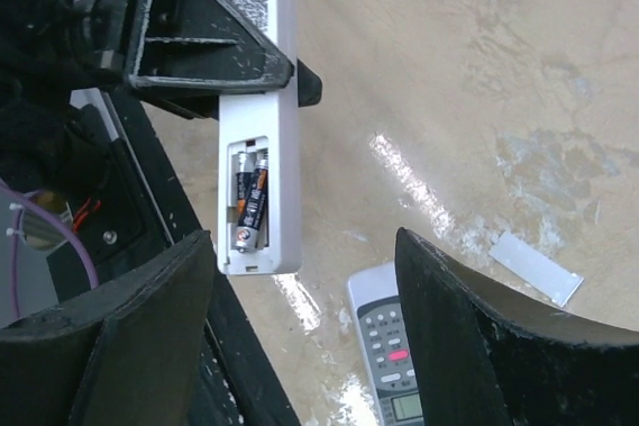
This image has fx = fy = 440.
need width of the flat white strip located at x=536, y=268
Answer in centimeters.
2.4 cm
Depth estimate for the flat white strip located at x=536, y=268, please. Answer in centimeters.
32.7 cm
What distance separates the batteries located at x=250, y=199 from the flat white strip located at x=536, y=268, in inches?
9.5 in
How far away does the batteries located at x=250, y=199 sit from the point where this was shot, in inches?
7.8 in
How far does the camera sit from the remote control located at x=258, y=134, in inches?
8.0 in
